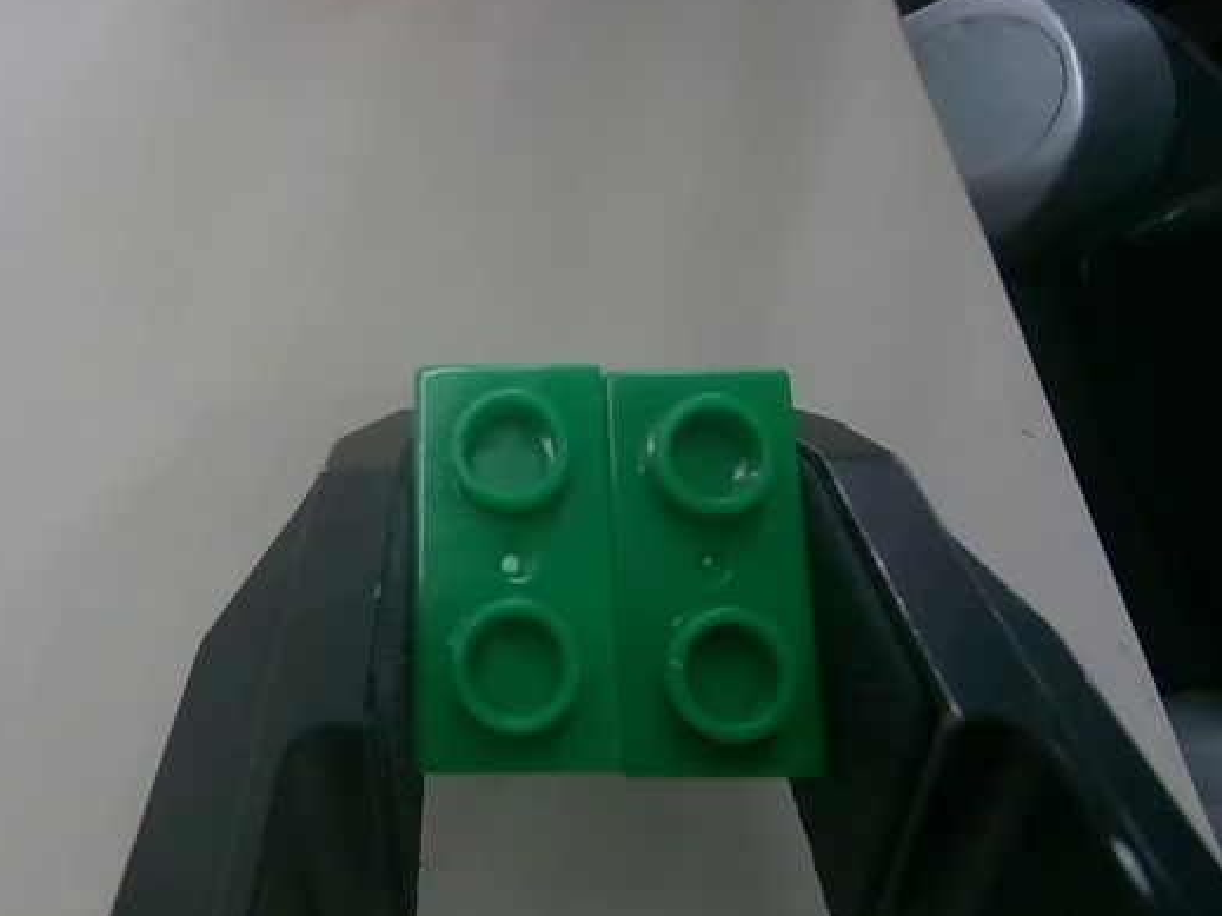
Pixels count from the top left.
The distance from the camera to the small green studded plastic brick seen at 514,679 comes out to 2.9 inches.
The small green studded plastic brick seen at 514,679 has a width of 0.6 inches.
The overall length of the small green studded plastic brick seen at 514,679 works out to 1.3 inches.
